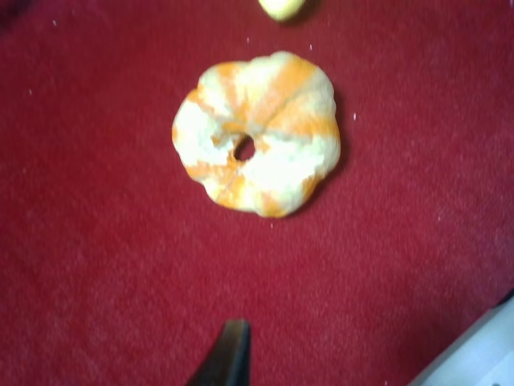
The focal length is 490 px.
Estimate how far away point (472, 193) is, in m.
0.322
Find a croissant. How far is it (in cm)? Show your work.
Position in the image: (257, 132)
Opposite edges: (179, 154), (336, 123)
Apparent span = √((336 − 179)² + (154 − 123)²) = 160 px
True span ≈ 10.2 cm
Distance from the camera = focal length × true span ÷ apparent span = 490 × 10.2 ÷ 160 = 31.2 cm
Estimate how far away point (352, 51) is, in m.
0.345
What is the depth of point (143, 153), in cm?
33.3
